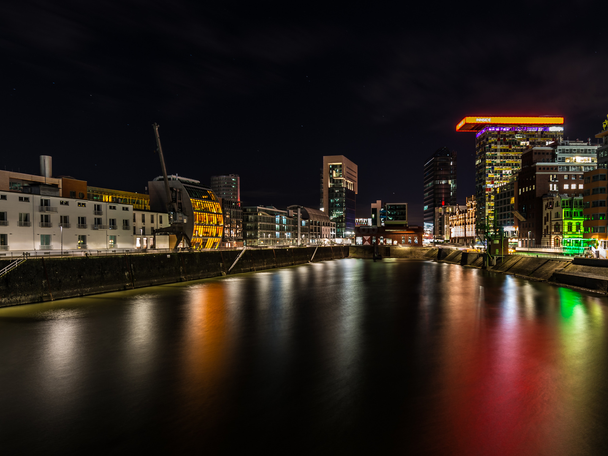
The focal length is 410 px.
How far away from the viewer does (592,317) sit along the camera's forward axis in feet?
98.4

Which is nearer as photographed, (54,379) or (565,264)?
(54,379)

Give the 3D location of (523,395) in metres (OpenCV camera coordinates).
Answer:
(8.81, 6.69, 15.45)

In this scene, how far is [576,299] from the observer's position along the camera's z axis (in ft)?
129

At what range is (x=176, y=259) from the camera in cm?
6149

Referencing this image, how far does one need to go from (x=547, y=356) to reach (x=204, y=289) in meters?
40.5

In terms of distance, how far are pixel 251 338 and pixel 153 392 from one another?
969 centimetres

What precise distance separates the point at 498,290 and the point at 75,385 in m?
46.0

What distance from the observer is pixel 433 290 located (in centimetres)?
5161

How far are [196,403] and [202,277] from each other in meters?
51.7

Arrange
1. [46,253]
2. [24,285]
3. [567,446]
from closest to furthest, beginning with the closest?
[567,446], [24,285], [46,253]

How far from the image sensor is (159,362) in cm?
2212

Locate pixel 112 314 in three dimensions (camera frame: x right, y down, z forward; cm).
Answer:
(-1496, 694, 3558)

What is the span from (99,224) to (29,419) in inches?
2434

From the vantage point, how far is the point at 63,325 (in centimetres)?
3124

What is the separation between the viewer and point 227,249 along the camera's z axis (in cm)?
7861

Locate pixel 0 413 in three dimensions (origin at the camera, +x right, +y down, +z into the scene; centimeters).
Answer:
(-1045, 654, 1611)

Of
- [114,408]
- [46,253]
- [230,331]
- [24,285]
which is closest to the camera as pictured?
[114,408]

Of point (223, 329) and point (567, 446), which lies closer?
point (567, 446)

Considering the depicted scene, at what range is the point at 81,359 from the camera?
22903mm

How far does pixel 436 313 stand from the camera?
34.6m

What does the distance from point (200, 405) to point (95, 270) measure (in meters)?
36.2

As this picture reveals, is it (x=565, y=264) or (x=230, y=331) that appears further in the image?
(x=565, y=264)
